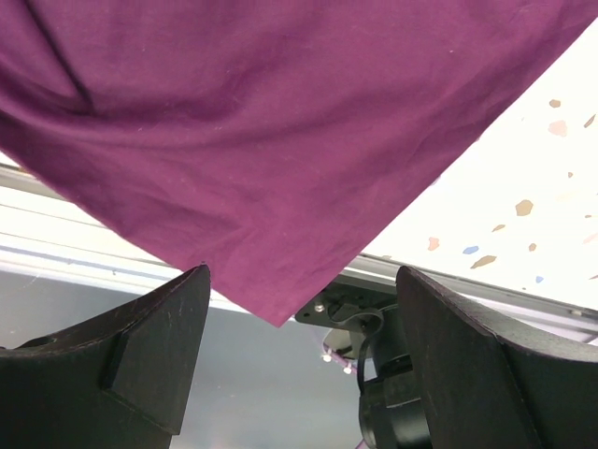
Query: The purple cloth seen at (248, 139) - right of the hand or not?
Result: No
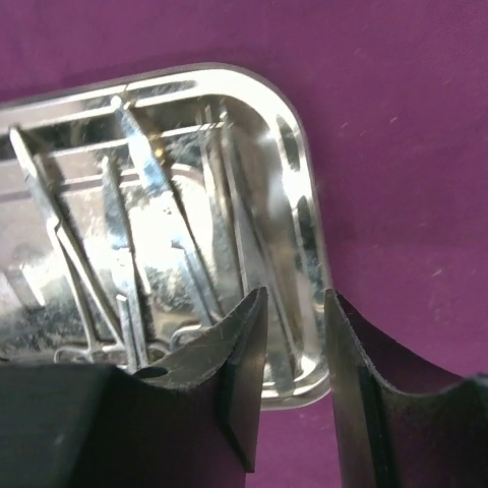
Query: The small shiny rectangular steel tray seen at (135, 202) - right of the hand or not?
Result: No
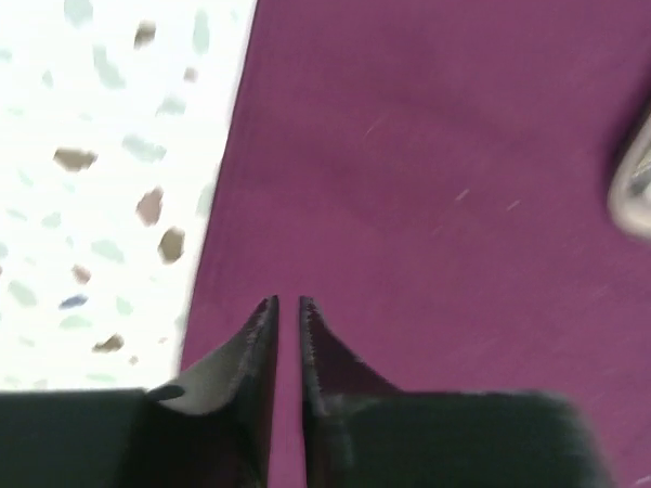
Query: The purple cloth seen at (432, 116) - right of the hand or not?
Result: Yes
